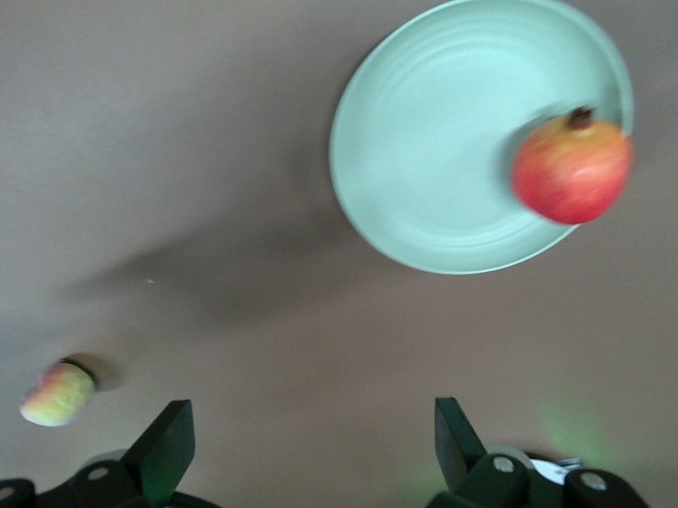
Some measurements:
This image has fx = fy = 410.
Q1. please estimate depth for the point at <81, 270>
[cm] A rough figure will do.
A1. 46 cm

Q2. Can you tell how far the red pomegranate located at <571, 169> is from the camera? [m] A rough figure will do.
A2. 0.27 m

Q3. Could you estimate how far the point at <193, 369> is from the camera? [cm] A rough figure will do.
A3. 53 cm

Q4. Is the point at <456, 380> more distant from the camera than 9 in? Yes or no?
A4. Yes

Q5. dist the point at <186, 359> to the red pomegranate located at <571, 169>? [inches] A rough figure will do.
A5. 19 in

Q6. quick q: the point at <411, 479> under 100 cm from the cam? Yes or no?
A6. Yes

